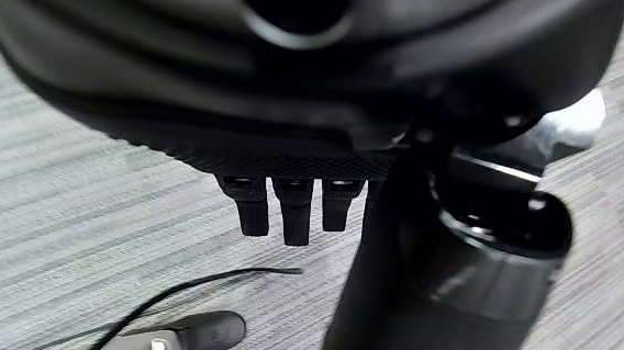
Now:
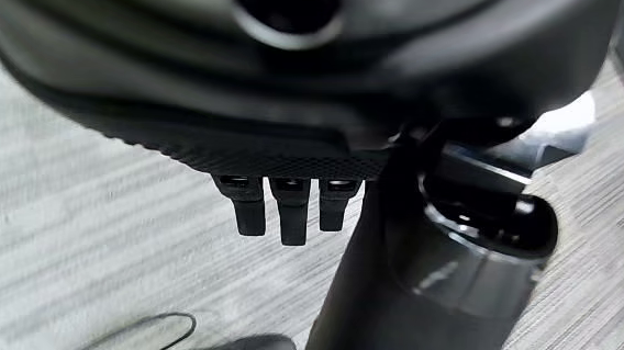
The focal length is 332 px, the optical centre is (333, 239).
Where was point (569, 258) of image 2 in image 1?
[614, 257]
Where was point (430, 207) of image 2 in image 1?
moved
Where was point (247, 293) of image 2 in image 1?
[337, 255]
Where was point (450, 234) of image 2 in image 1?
moved
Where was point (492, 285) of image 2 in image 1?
on the gripper
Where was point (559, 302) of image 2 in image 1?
[603, 296]
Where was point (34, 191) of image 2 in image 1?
hidden
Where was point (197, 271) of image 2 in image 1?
hidden
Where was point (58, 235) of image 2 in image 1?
[183, 183]
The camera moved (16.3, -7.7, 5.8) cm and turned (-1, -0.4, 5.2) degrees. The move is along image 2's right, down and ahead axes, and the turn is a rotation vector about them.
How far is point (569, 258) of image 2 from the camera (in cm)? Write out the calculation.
Same point in image 1: (614, 257)
Lens distortion: small
Corrected for the turn = (614, 257) rotated by (1, 0.4, -5.2) degrees = (618, 226)
Parallax in x = 618 - 569 = 49 px
Pixels from centre = 618 - 333 = 285 px
Depth = (focal length · move right - pixels from centre · move ahead) / parallax = (332 · 16.3 - 285 · 5.8) / 49 = (5411.6 - 1653) / 49 = 3758.6 / 49 = 76.7 cm
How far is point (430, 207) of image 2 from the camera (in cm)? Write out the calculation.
Same point in image 1: it moved, so can't triangulate
Estimated depth ≈ 6.2 cm
